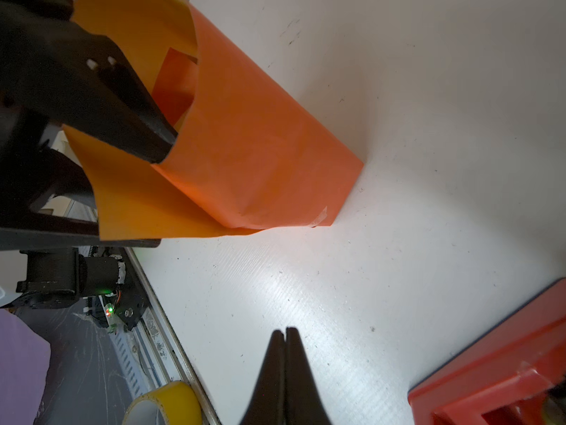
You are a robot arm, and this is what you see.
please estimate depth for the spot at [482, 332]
The depth is 19.5cm.
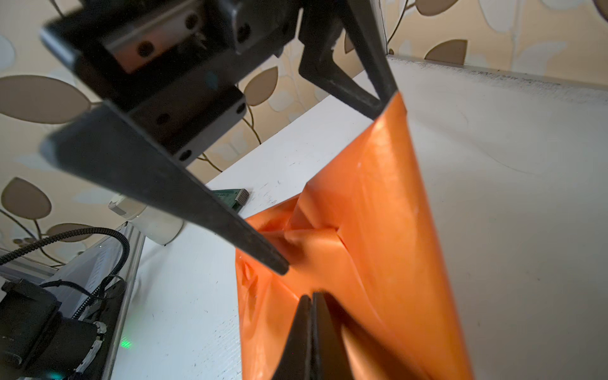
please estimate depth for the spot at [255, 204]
The depth is 38.8cm.
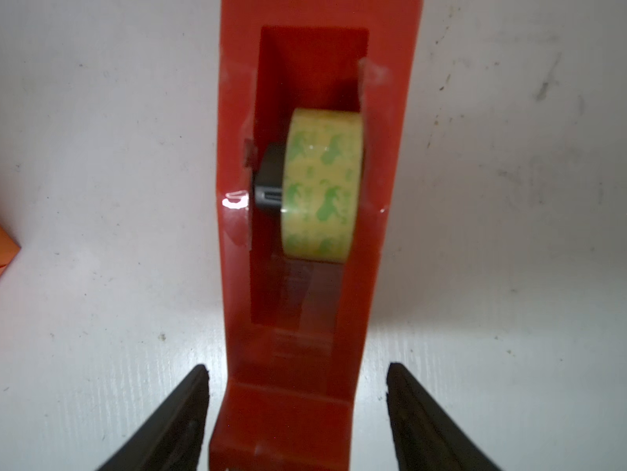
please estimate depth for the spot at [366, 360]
The depth is 14.6cm.
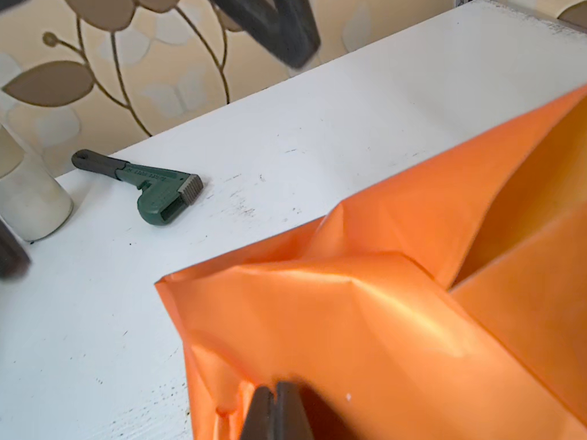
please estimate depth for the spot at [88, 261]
The depth is 37.0cm.
